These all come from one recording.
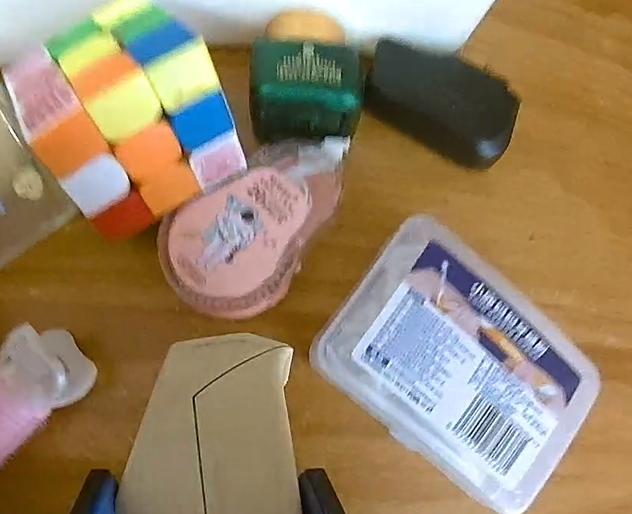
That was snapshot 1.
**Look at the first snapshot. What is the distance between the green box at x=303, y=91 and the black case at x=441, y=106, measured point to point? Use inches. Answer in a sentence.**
distance from the green box at x=303, y=91 to the black case at x=441, y=106 is roughly 2.2 in

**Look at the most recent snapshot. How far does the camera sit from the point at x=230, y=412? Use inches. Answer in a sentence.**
From the lens, the point at x=230, y=412 is about 4.4 in away.

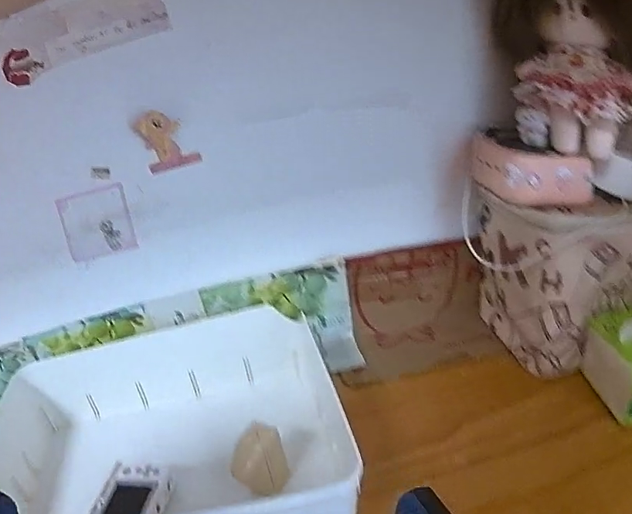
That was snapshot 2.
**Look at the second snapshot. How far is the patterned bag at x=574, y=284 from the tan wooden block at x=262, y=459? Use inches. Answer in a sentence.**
Measured point to point, the patterned bag at x=574, y=284 and the tan wooden block at x=262, y=459 are 12.6 in apart.

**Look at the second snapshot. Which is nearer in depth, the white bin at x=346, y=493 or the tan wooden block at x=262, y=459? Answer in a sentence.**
Comparing the white bin at x=346, y=493 and the tan wooden block at x=262, y=459, the smaller distance from the camera belongs to the white bin.

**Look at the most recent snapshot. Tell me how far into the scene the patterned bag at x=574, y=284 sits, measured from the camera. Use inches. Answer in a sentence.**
Looking through the camera, the patterned bag at x=574, y=284 is about 15.8 in away.

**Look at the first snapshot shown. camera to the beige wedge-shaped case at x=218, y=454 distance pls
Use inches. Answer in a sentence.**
The beige wedge-shaped case at x=218, y=454 is at a depth of 4.1 in.

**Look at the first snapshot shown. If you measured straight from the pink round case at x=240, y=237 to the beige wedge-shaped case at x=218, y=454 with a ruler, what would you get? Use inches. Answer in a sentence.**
In the real scene, the pink round case at x=240, y=237 and the beige wedge-shaped case at x=218, y=454 are separated by 2.9 in, point to point.

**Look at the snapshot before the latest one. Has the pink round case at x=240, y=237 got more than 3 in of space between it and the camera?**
Yep.

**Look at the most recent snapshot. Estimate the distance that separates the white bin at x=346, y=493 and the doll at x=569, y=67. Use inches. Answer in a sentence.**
distance from the white bin at x=346, y=493 to the doll at x=569, y=67 is roughly 16.4 in

